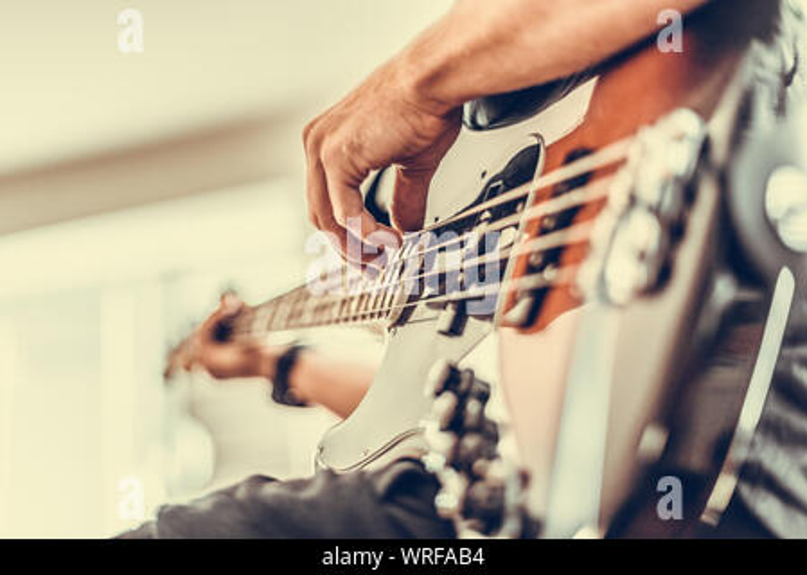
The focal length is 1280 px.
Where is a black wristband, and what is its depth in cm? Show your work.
Location: (284, 378)
Endpoints: (283, 405), (292, 345)
Span in the image = √((292 - 283)² + (405 - 345)²) = 61 px
Actual span ≈ 6.2 cm
Distance = focal length × actual span / span in the image = 1280 × 6.2 / 61 = 130.1 cm
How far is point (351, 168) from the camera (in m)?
1.315
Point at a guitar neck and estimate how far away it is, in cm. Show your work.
Location: (317, 309)
Endpoints: (238, 320), (390, 300)
Span in the image = √((390 - 238)² + (320 - 300)²) = 153 px
Actual span ≈ 15.9 cm
Distance = focal length × actual span / span in the image = 1280 × 15.9 / 153 = 133.0 cm
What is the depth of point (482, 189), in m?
1.251
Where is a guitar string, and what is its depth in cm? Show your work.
Location: (514, 194)
Endpoints: (256, 306), (626, 155)
Span in the image = √((626 - 256)² + (306 - 155)²) = 400 px
Actual span ≈ 36.2 cm
Distance = focal length × actual span / span in the image = 1280 × 36.2 / 400 = 115.8 cm
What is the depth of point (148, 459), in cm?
134.3
